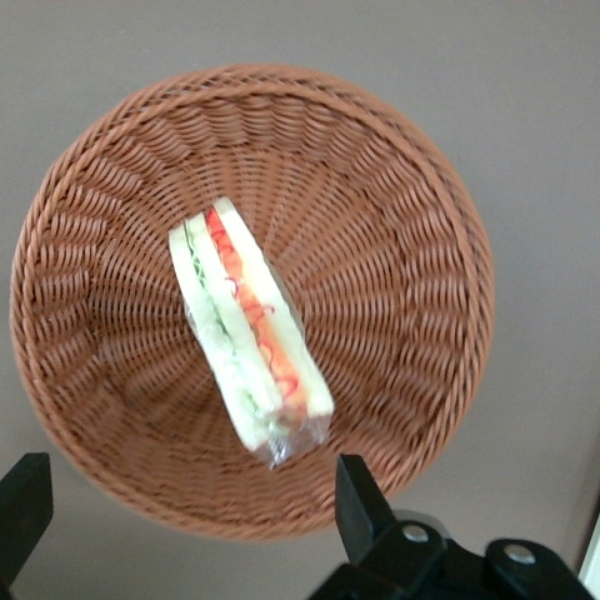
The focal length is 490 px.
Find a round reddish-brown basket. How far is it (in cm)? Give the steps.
Location: (80, 250)
Endpoints: (11, 302), (493, 302)
Span in the image = 493 - 11 = 482 px
Actual span: about 28.7 cm
Distance = focal length * actual span / span in the image = 490 * 28.7 / 482 = 29.2 cm
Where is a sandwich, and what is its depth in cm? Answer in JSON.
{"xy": [248, 333], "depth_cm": 24.8}
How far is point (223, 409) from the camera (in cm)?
34.1
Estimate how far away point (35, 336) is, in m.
0.296
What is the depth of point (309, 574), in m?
0.381
